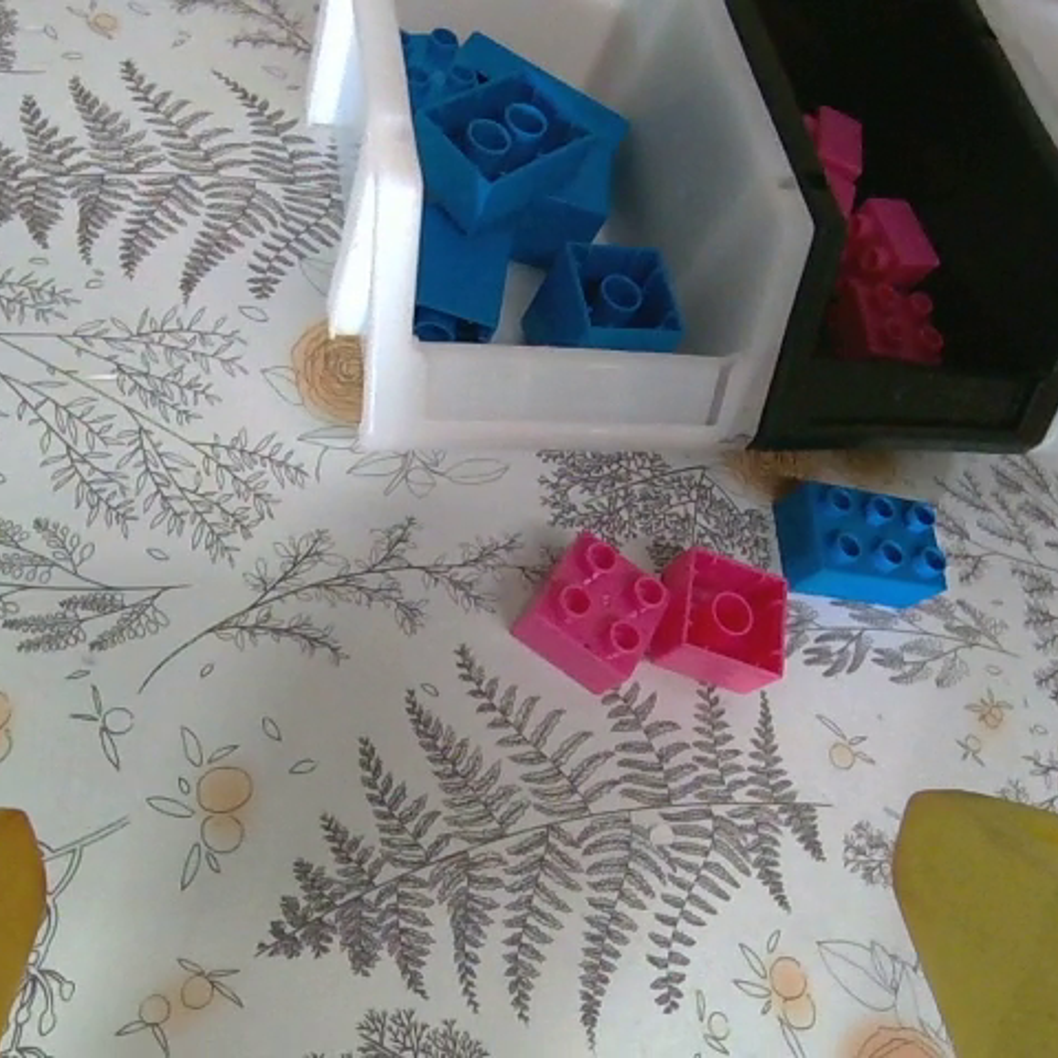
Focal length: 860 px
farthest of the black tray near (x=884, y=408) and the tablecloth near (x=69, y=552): the black tray
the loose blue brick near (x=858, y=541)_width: 35 millimetres
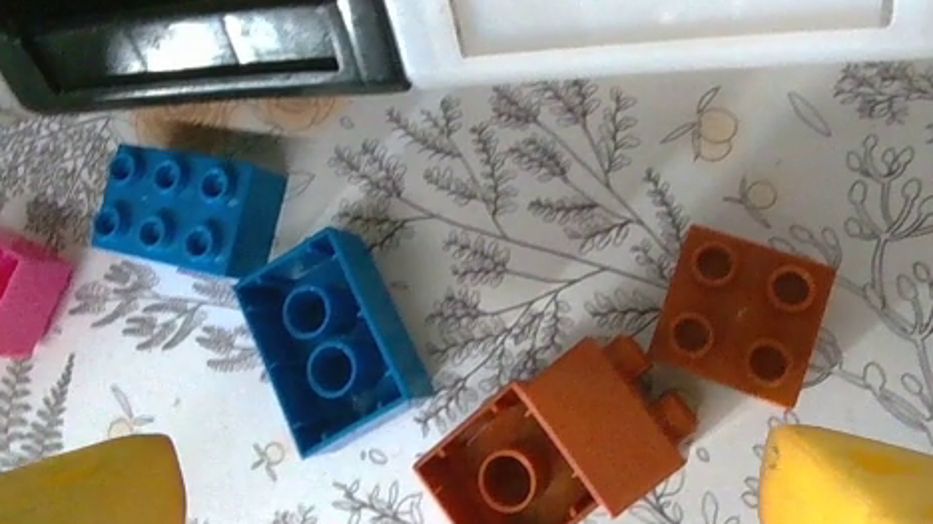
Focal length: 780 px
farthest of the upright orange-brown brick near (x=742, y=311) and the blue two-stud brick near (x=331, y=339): the blue two-stud brick
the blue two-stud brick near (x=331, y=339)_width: 35 millimetres
